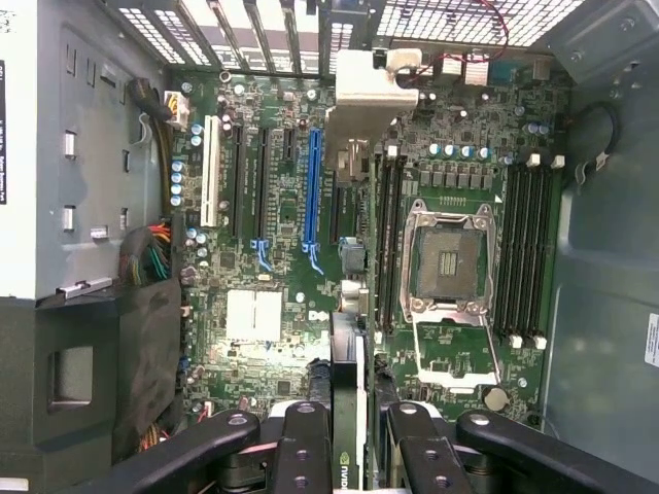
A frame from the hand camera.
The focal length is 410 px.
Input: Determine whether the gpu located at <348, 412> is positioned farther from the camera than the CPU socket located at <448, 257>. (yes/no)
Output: No.
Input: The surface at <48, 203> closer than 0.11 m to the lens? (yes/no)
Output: No.
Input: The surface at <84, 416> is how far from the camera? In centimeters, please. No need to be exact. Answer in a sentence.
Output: In camera coordinates, the surface at <84, 416> has a depth of 21 cm.
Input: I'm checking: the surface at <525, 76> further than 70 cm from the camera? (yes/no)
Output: No.
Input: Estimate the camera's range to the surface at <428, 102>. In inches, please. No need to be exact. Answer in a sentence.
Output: The surface at <428, 102> appears at a camera distance of 13 in.
